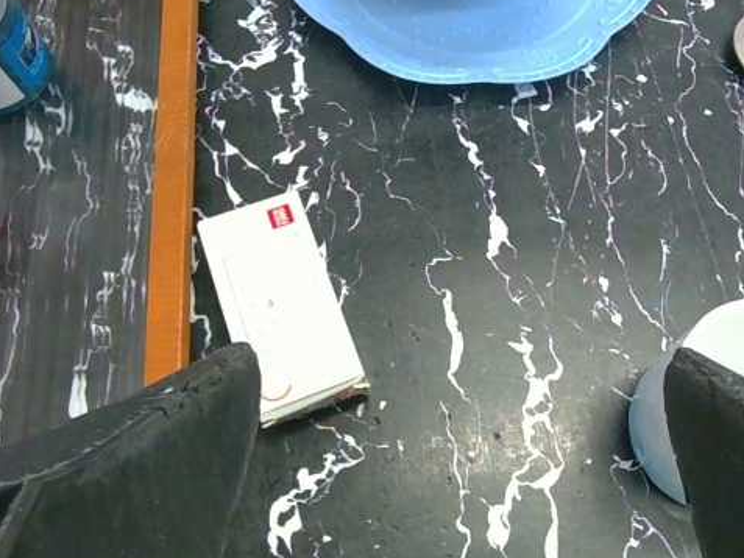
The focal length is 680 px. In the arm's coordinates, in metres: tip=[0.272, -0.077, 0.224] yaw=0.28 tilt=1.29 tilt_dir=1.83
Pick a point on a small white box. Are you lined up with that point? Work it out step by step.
Small white box: at (261, 247)
Spot straight below the gripper: (435, 481)
Gap right in the image ≈ -0.094 m
Gap up in the image ≈ 0.111 m
Image right, in the arm's axes = (cos(yaw), sin(yaw)) = (cos(0.28), sin(0.28)) = (0.961, 0.276)
Image up, in the arm's axes = (-sin(yaw), cos(yaw)) = (-0.276, 0.961)
Move = gap right × image right + gap up × image up = -0.094 × (0.961, 0.276) + 0.111 × (-0.276, 0.961) = (-0.121, 0.081) m
Target = tip + move = (0.272, -0.077) + (-0.121, 0.081) = (0.151, 0.004) m
Length of the move = √((-0.121)² + 0.081²) = 0.146 m
Lined up (within 0.02 m)? 0.146 ≥ 0.02, so no
